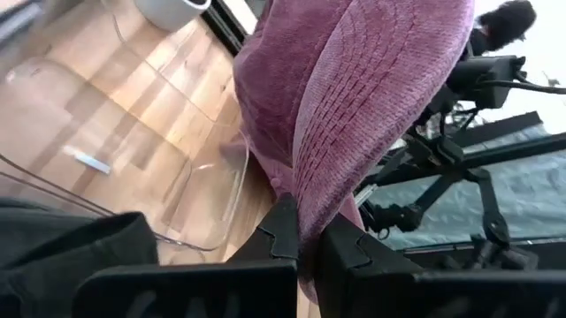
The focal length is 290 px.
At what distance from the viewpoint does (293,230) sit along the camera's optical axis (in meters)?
0.076

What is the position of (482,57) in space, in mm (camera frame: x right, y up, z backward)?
(261, 137, -375)

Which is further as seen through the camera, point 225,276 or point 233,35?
point 233,35

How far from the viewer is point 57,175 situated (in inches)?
11.76

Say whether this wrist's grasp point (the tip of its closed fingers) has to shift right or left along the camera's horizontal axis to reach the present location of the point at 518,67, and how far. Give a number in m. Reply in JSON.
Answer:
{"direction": "right", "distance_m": 0.298}

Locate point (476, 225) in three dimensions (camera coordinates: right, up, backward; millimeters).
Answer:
(1670, -564, -2478)

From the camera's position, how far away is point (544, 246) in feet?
7.460

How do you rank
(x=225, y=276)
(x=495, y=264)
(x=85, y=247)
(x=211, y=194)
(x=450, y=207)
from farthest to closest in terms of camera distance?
(x=450, y=207), (x=495, y=264), (x=211, y=194), (x=85, y=247), (x=225, y=276)

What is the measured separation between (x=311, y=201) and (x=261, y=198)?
1.621 ft

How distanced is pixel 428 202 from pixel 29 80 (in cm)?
111.3

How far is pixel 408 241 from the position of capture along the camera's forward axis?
2.738m

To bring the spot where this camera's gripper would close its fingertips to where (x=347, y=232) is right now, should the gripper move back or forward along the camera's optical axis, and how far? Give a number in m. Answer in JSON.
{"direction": "back", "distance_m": 0.035}

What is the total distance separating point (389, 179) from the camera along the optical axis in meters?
0.828

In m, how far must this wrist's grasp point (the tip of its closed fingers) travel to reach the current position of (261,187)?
0.477

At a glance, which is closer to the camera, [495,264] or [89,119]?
[89,119]

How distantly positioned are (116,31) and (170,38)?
0.315ft

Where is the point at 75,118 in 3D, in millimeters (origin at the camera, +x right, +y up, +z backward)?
(-241, 49, -326)

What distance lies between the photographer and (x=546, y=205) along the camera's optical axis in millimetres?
2275

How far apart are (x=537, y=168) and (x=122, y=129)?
2.997 meters

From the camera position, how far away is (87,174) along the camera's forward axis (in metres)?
0.324

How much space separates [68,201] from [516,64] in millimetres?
567

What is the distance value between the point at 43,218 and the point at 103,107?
7.06 inches

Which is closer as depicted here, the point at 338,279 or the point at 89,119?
the point at 338,279

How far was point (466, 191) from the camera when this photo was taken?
8.425 ft

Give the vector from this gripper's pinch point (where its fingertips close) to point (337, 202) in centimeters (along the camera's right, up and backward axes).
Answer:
(0.4, 0.8, 3.1)

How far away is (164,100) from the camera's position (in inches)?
17.27

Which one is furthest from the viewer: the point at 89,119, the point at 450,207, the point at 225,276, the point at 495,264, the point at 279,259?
the point at 450,207
